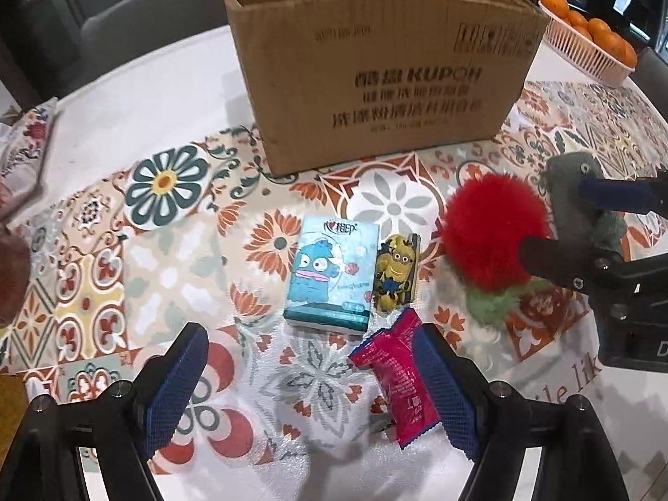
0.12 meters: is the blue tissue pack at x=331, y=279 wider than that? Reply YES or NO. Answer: NO
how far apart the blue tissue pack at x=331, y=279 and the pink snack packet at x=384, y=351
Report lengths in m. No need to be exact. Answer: 0.05
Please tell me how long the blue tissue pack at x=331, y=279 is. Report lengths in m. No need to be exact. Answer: 0.07
